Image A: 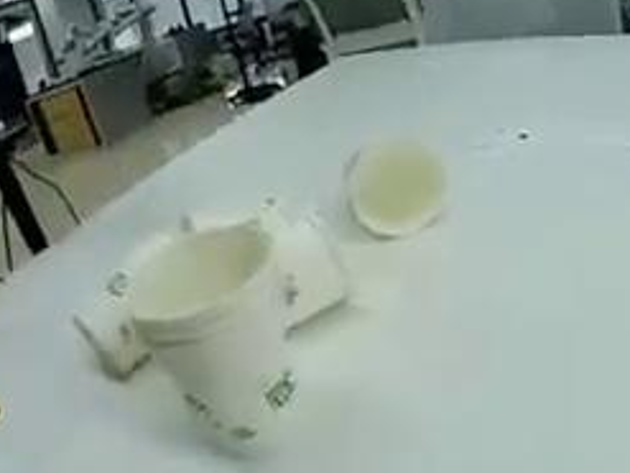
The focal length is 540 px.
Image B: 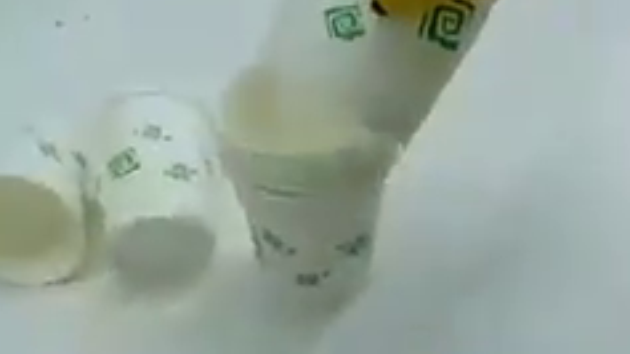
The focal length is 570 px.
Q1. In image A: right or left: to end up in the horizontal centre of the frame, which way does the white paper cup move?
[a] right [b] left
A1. a

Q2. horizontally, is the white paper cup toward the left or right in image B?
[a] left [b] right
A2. a

